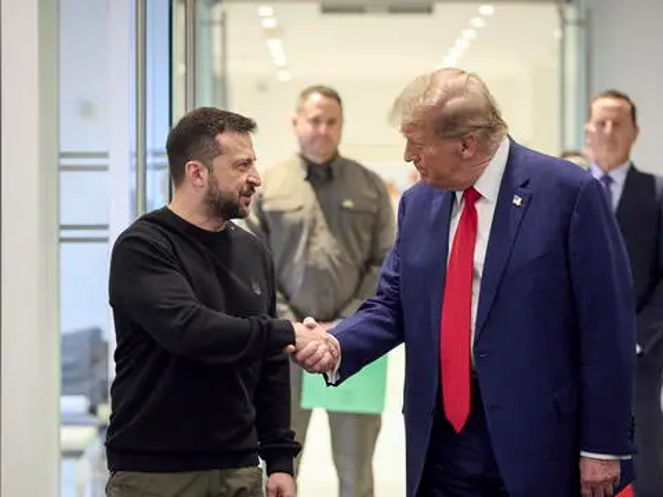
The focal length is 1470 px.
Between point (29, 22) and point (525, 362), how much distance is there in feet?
6.21

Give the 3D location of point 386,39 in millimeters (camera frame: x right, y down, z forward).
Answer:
(501, -1921, 13498)

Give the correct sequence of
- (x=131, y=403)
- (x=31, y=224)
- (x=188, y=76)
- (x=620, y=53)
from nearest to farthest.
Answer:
(x=131, y=403)
(x=31, y=224)
(x=188, y=76)
(x=620, y=53)

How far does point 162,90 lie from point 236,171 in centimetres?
172

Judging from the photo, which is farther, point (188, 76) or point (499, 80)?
point (499, 80)

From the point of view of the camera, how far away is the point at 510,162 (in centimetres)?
330

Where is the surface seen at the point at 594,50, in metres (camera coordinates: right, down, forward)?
(1.70, -1.28, 9.49)

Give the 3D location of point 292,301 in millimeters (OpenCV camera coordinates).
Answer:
(-155, 209, 5774)

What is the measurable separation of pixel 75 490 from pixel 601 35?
569 centimetres

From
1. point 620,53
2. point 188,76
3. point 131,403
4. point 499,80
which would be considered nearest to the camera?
point 131,403

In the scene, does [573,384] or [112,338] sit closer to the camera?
[573,384]

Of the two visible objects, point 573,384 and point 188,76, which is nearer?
point 573,384

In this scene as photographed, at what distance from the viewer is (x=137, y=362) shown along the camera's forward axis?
320 cm

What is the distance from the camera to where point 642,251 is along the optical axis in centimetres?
548

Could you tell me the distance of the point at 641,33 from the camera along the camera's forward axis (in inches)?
334

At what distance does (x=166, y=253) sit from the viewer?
3165mm

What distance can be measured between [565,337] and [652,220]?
7.81 ft

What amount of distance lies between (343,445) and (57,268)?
1.86m

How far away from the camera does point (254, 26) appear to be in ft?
41.6

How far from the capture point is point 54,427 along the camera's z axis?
14.6 feet

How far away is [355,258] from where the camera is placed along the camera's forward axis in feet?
19.1

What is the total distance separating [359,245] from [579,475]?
105 inches

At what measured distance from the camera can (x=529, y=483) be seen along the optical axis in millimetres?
3180
